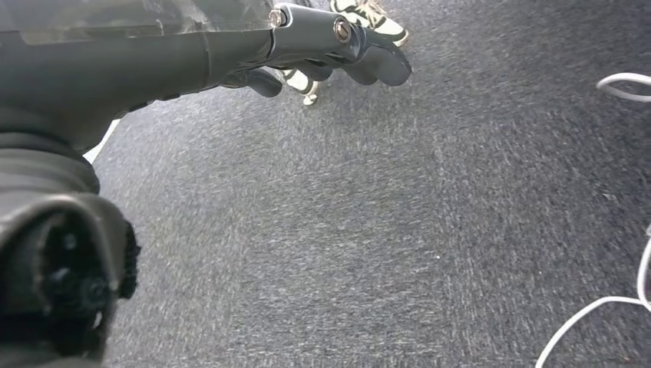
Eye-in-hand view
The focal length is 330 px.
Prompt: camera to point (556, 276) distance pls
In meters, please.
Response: 0.508

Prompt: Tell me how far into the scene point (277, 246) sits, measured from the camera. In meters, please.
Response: 0.789

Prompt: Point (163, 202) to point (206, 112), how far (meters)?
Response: 0.420

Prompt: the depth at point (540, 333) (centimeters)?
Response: 47.6

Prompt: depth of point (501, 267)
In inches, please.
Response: 21.6

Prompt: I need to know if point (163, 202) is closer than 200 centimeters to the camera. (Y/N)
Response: Y

